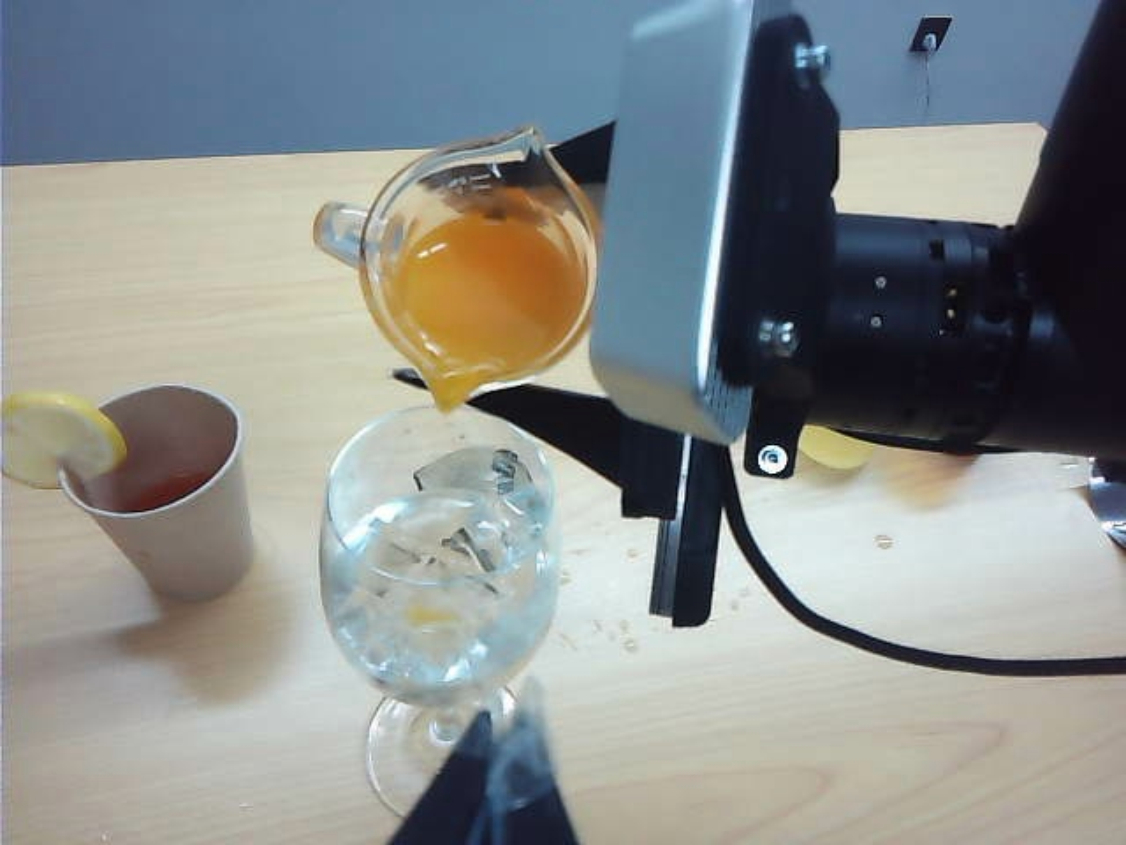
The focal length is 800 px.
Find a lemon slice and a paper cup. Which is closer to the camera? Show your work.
Lemon slice: at (53, 430), depth ~ 33.7 cm
Paper cup: at (169, 462), depth ~ 40.2 cm
Depths: 33.7 < 40.2
Closer to the camera: lemon slice
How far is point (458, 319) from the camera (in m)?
0.203
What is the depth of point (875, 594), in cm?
45.9
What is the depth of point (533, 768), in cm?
37.4
